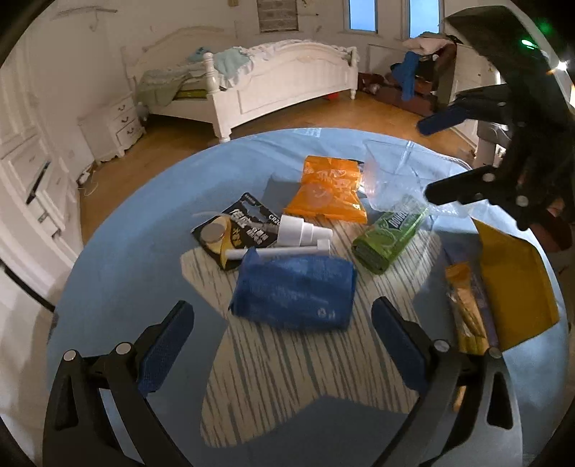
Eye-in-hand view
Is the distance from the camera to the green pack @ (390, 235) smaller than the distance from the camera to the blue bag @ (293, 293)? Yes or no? no
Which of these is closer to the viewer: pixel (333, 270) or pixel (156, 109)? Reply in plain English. Pixel (333, 270) is the nearer one.
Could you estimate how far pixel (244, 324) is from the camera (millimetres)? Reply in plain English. The depth is 129 mm.
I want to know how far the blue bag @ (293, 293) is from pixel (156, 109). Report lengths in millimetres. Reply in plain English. About 2563 mm.
